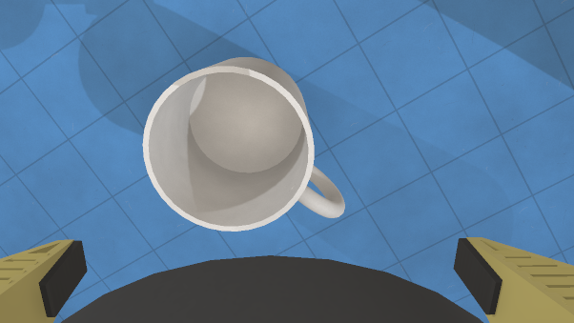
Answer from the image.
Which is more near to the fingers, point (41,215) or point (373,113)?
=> point (373,113)
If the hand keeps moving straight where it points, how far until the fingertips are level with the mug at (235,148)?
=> 17.6 centimeters
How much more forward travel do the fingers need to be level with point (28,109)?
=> 19.0 centimeters
